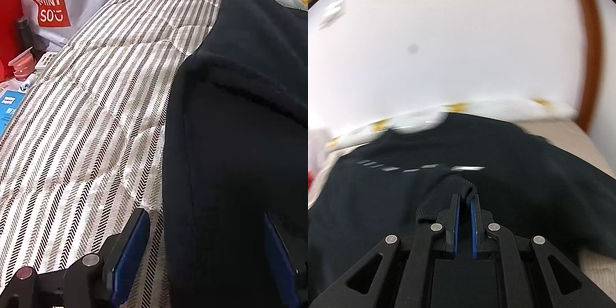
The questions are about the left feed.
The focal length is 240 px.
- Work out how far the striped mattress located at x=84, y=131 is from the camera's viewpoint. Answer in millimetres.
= 159
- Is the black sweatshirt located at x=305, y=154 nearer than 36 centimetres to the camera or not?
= yes
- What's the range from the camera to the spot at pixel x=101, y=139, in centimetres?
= 15.6
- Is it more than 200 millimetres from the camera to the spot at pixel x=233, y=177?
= no
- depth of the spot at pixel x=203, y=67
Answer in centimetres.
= 17.5
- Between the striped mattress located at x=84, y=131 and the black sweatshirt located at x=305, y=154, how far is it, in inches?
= 6.2
